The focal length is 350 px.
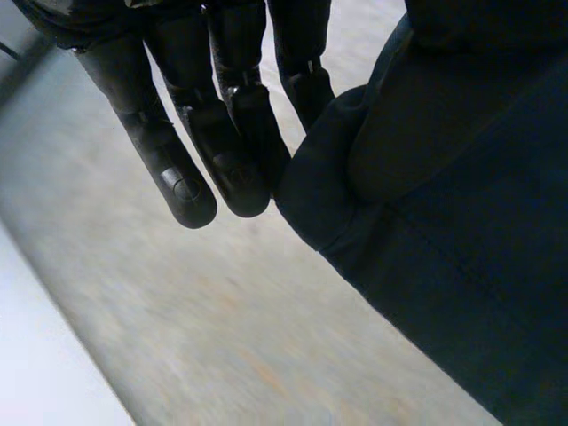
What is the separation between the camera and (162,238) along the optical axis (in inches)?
28.83

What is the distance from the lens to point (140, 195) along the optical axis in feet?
2.612

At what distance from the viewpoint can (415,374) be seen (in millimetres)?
490

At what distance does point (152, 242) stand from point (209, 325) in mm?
229

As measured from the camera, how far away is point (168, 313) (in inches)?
26.27

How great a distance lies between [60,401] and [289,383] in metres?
0.452

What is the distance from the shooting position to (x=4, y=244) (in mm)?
884

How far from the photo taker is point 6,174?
3.370ft

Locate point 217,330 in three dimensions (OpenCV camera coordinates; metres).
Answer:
(-0.119, 0.204, 0.618)

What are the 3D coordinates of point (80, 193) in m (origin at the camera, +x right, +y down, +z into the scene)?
(-0.518, -0.058, 0.876)

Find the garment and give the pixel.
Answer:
(461,222)

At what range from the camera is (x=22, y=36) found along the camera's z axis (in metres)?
1.093

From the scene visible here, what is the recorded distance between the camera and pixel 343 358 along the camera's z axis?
52.9 centimetres

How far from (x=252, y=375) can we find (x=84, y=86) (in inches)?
37.74

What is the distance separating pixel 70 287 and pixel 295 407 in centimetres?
57.6

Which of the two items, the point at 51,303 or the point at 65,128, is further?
the point at 65,128

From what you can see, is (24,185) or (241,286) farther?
(24,185)

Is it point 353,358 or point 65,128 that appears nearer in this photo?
point 353,358
